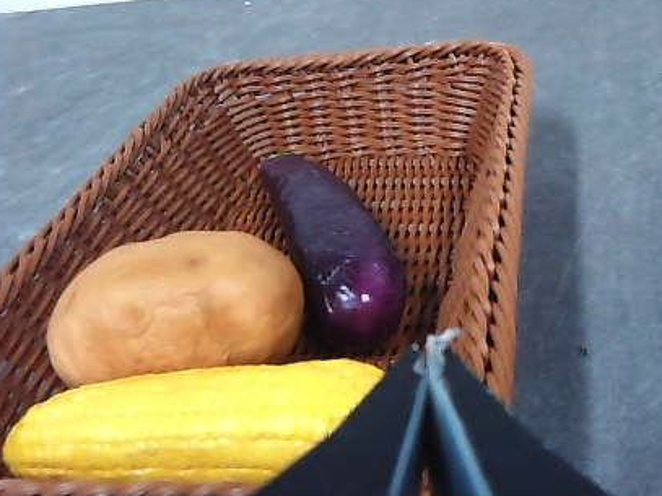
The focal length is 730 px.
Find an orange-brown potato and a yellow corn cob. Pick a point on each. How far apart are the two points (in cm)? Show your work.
Orange-brown potato: at (174, 304), depth: about 24.5 cm
Yellow corn cob: at (191, 422), depth: about 21.9 cm
Gap in the image plane: about 3.5 cm
Depth gap = 24.5 - 21.9 = 2.6 cm
Straight-line distance = sqrt(gap in the image plane^2 + depth gap^2) = sqrt(3.5^2 + 2.6^2) = 4.4 cm
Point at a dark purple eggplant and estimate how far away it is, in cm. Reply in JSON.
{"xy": [335, 249], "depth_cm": 27.9}
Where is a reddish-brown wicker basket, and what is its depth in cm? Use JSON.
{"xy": [496, 208], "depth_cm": 27.1}
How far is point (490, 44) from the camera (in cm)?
38.5
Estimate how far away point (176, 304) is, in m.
0.245
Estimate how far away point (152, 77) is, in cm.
59.6
